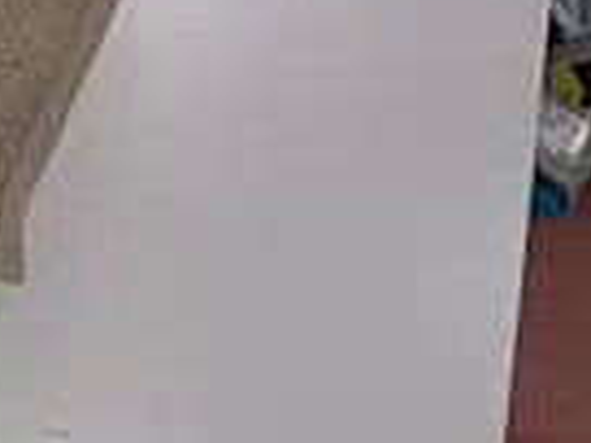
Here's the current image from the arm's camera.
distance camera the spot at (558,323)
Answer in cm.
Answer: 242.2 centimetres or so.
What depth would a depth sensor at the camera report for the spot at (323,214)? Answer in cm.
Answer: Around 37.7 centimetres.
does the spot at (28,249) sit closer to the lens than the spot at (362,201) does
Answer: Yes
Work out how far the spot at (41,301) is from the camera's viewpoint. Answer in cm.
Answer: Estimated at 26.9 centimetres.
